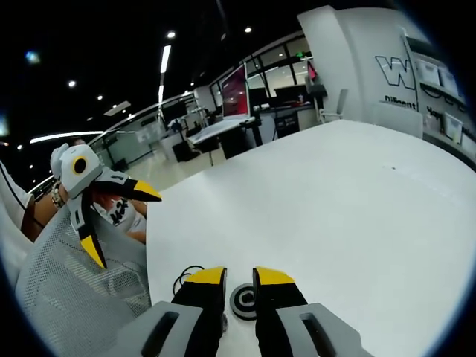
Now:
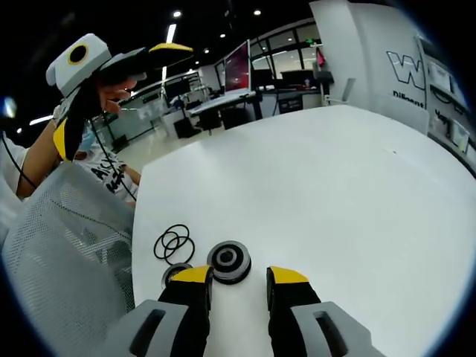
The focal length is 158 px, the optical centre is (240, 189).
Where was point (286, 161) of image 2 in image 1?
[292, 193]
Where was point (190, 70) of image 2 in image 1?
[186, 91]
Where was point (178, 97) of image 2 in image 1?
[176, 120]
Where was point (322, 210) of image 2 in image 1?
[329, 242]
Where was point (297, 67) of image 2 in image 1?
[290, 82]
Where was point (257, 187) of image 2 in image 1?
[267, 224]
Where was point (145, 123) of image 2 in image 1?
[143, 146]
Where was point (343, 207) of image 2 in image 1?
[348, 236]
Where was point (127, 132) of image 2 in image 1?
[126, 156]
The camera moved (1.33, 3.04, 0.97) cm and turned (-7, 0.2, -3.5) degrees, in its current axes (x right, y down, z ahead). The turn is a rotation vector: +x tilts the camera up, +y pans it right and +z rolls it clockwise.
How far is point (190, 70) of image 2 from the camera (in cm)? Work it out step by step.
In image 1: (186, 91)
Lens distortion: too large to triangulate
Depth: about 347.5 cm
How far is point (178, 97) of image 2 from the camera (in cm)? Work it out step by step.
In image 1: (176, 120)
Lens distortion: too large to triangulate
Depth: about 272.3 cm
